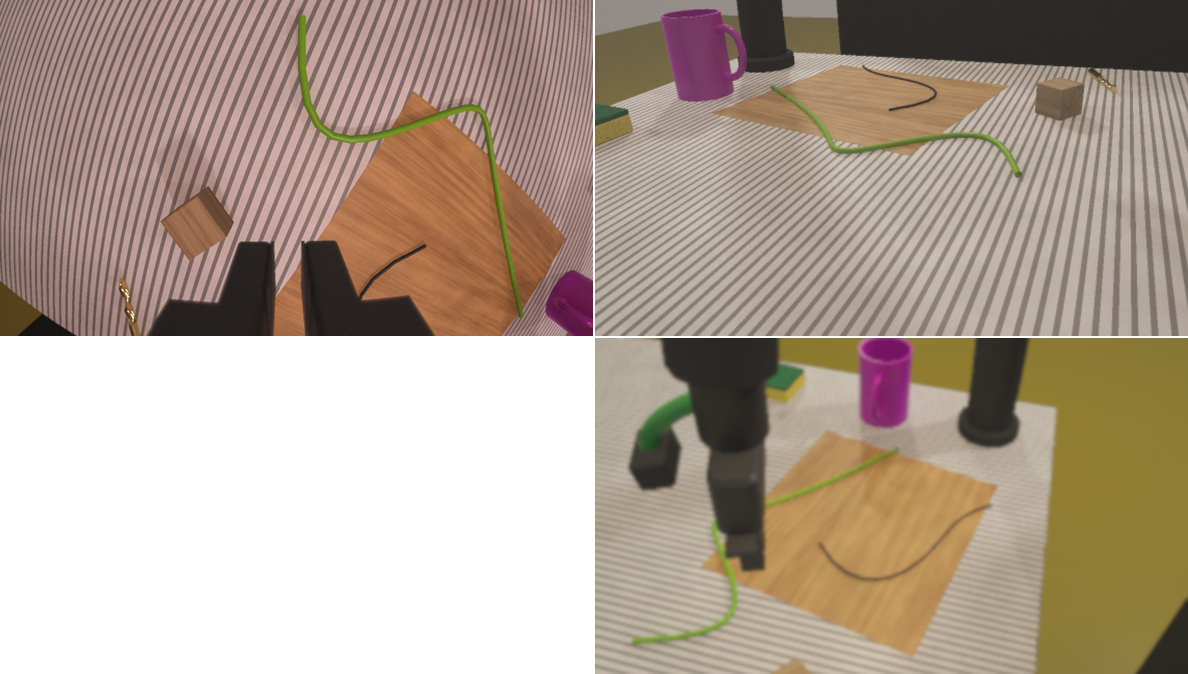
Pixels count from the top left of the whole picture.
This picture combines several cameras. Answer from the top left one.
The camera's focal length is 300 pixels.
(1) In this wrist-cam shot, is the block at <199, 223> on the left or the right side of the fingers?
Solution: Left.
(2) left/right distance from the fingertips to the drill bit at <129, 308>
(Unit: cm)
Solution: Left: 15 cm.
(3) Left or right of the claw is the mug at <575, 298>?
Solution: Right.
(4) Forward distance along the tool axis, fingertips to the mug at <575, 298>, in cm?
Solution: 9 cm.
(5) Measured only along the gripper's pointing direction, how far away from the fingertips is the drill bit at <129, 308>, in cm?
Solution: 12 cm.
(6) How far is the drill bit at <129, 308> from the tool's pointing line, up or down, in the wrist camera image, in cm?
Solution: Down: 12 cm.
